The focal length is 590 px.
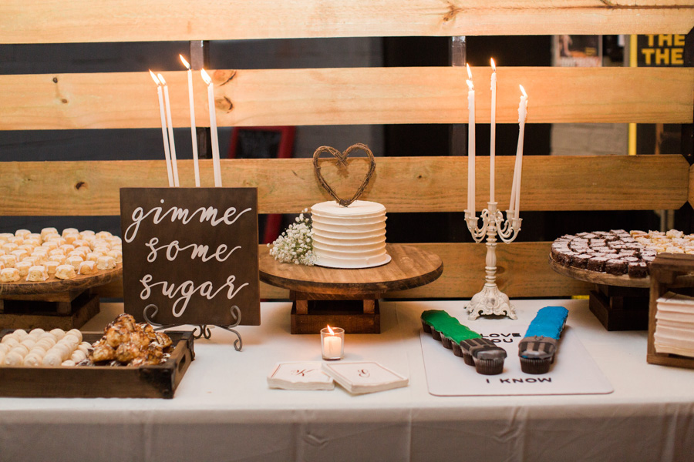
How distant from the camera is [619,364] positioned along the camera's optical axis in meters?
1.70

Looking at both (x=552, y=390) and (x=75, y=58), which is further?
(x=75, y=58)

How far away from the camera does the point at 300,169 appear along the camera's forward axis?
2307mm

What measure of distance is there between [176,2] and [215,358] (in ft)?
4.44

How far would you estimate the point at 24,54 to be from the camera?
2432 mm

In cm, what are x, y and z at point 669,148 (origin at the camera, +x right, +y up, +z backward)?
(136, 35, -248)

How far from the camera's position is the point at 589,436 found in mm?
1472

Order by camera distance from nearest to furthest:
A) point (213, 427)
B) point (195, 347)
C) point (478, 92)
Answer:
1. point (213, 427)
2. point (195, 347)
3. point (478, 92)

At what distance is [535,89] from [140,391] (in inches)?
68.3

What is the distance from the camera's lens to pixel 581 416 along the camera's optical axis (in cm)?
146

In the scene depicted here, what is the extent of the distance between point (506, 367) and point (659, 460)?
1.41 feet

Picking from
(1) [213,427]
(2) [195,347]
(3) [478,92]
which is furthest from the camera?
(3) [478,92]

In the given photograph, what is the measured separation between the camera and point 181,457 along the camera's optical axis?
1.47m

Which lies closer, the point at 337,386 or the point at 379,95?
the point at 337,386

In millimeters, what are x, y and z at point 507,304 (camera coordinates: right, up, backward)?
(566, -260, -2082)

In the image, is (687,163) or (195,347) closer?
(195,347)

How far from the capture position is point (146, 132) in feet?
8.46

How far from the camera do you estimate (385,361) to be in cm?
173

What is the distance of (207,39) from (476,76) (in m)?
1.04

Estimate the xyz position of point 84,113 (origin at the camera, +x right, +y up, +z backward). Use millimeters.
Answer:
(-1023, 458, -2295)

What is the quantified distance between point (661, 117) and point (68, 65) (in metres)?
2.45

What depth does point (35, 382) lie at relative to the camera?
4.88 ft

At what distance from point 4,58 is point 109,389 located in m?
1.61
